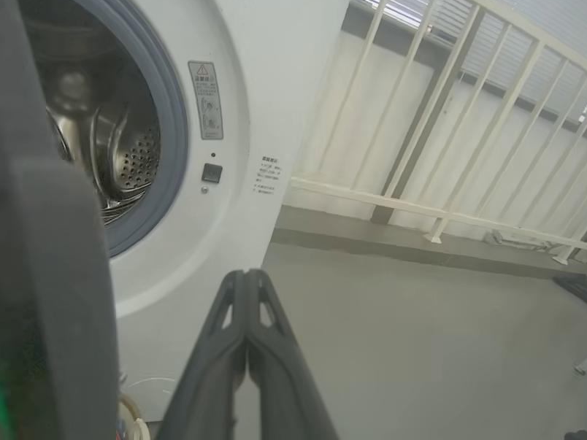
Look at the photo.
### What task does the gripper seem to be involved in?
It seems to be doing a laundry task at a front-loading washing machine.

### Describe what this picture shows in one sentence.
A gripper points toward a grey floor beside a white front-loading washing machine with its metal drum visible, with a white railing in front of a pale wall in the background.

### distance the white railing seen at (483,107) and the spot at (476,225)
(in metres)
approx. 0.5 m

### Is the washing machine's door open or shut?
Open

